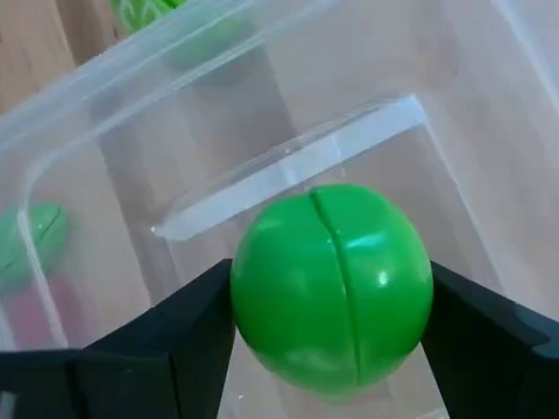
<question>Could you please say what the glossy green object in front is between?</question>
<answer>It is between the two black jaws of the gripper.</answer>
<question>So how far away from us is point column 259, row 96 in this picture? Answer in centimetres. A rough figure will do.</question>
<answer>16 cm.</answer>
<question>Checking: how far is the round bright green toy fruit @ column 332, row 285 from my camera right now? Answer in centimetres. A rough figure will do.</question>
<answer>8 cm.</answer>
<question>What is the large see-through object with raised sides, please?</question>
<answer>A clear plastic container</answer>
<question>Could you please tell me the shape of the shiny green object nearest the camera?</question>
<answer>It is round, like a ball.</answer>
